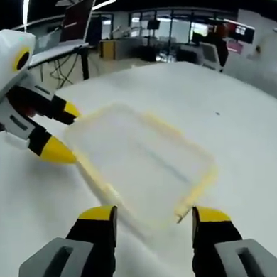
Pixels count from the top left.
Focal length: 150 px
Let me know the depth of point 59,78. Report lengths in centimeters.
85.7 centimeters
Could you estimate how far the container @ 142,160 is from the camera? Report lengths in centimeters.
23.1 centimeters
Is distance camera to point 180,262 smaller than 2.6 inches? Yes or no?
no
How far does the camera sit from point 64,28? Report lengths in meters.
0.606 meters
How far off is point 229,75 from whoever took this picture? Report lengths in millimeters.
793 millimeters
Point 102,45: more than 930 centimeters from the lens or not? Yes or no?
no
